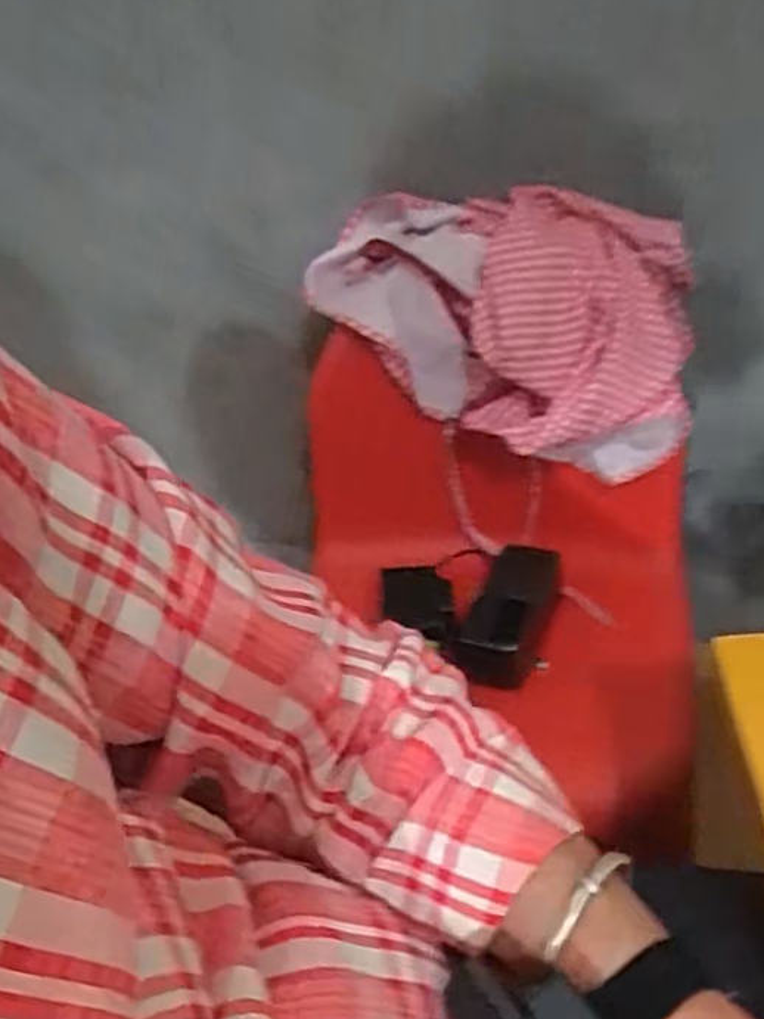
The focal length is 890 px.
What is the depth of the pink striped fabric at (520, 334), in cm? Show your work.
Edge pixels: (303, 286), (688, 403)
Real span ~ 32.5 cm
Apparent span = sqrt((688 - 303)**2 + (403 - 286)**2) = 402 px
Depth = focal length * real span / apparent span = 890 * 32.5 / 402 = 72.0 cm
